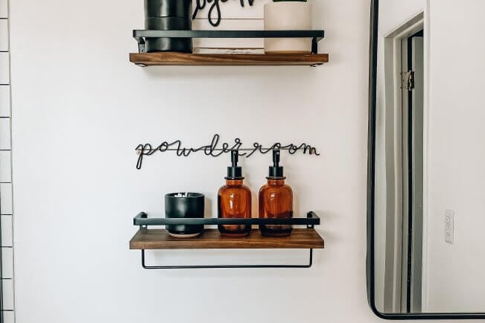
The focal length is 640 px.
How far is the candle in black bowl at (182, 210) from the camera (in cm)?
136.7
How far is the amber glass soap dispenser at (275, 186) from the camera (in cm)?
138.7
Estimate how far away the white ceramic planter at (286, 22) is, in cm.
131.4
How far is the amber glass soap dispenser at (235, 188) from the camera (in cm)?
138.9
